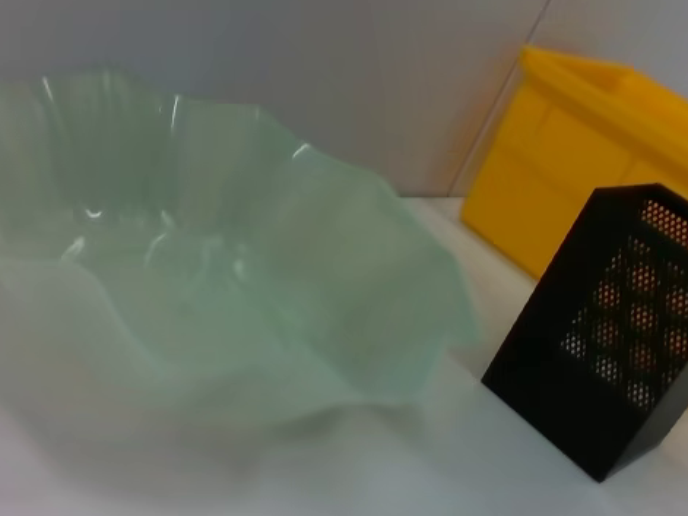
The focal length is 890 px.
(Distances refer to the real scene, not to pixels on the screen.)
The distance separating the spot at pixel (431, 446) and the spot at pixel (136, 410) is roughly 124 mm.
The spot at pixel (124, 284) appears at a camera distance of 374 mm.
Comparing how far the spot at pixel (520, 12) and the spot at pixel (431, 446) are from the camera, the farther is the spot at pixel (520, 12).
The distance from the camera to the spot at pixel (181, 54) is 414 mm.
Weighing the spot at pixel (136, 410) against the spot at pixel (532, 404) for camera distance, the nearer is the spot at pixel (136, 410).
Measured in 3D, the distance from the spot at pixel (181, 54) to the spot at pixel (532, 404) is 228 mm.
